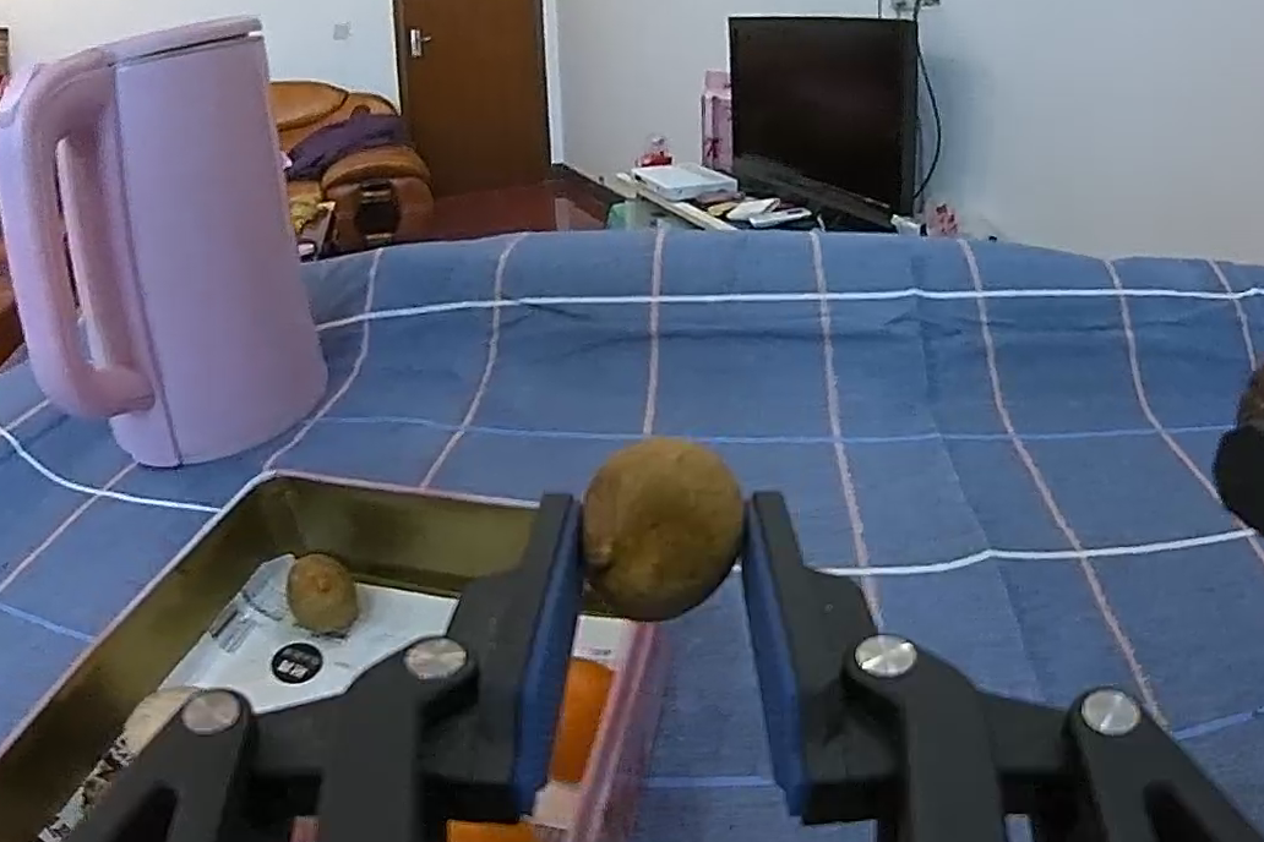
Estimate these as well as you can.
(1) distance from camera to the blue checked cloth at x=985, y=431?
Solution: 33.5 centimeters.
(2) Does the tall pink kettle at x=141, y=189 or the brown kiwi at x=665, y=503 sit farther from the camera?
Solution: The tall pink kettle.
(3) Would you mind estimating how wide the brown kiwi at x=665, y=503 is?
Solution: 2.4 centimeters.
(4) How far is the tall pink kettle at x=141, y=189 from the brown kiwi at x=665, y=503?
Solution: 30.2 centimeters.
